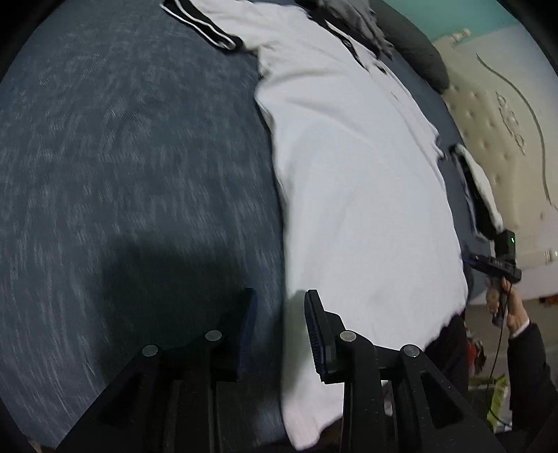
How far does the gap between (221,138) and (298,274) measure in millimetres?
112

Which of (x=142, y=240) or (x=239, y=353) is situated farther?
(x=142, y=240)

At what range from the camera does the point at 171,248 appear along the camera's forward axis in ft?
0.359

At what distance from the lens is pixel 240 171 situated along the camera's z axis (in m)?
0.142

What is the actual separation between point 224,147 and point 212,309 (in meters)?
0.108

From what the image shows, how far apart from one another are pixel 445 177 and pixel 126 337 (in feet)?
2.146

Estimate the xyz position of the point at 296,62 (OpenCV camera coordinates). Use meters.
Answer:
(0.022, -0.207, 0.192)

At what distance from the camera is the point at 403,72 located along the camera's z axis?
20.52 inches

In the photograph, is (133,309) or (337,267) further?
(337,267)

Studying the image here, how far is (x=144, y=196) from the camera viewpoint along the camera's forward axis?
4.13 inches

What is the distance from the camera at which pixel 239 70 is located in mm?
157

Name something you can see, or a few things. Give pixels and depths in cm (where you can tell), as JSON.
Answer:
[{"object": "folded black-and-white garment", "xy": [478, 184]}, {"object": "dark blue bedspread", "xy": [122, 174], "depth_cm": 9.8}, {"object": "white polo shirt", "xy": [355, 181]}, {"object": "dark pillow", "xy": [414, 52]}, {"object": "padded headboard", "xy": [505, 115]}]

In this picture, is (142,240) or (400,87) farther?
(400,87)

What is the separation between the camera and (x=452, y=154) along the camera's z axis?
0.544 metres

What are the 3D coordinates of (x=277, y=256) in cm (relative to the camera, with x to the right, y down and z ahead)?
(-0.1, 1.4, 14.4)

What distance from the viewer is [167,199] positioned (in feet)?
0.369

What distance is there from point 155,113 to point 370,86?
0.353 m

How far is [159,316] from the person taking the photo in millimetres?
99
